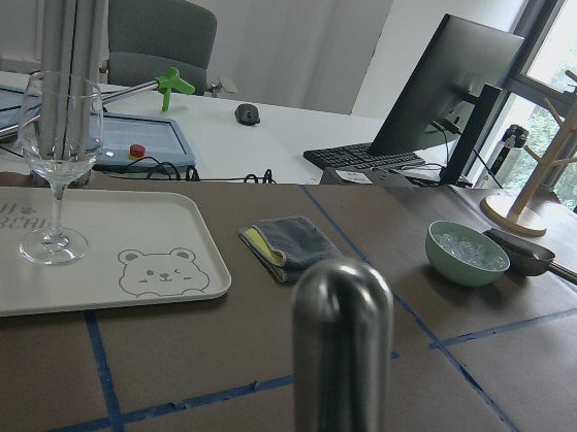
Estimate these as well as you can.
Query: Is the spot at pixel column 178, row 216 nearer to the camera than the spot at pixel column 234, row 153, or the other way round? Return JSON.
Result: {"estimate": "spot at pixel column 178, row 216"}
Query: Work out how far the spot at pixel column 97, row 94 is from the camera's viewpoint. Report lengths in cm. Return JSON.
Result: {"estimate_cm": 48.7}
Query: depth from camera for the spot at pixel column 551, row 190
Report lengths in cm. Return JSON.
Result: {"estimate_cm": 127.1}
Query: How much deeper does the spot at pixel column 423, row 170 sit in the image than the spot at pixel column 130, row 333 (cm)? Return JSON.
Result: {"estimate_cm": 92.8}
Query: Tell me the distance from the viewpoint to the spot at pixel column 449, row 283. Report lengths in cm. Return JSON.
Result: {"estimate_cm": 74.2}
Query: Find the distance between the spot at pixel column 178, row 216 and the spot at pixel column 97, row 94. Report lengths in cm. Return JSON.
Result: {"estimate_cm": 23.1}
Query: How far is the spot at pixel column 234, row 153 to the spot at pixel column 423, row 170 (cm)? Return JSON.
Result: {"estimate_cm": 58.3}
Query: The spot at pixel column 551, row 190 and the spot at pixel column 449, row 283: distance (cm)? Return JSON.
Result: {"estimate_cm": 72.0}
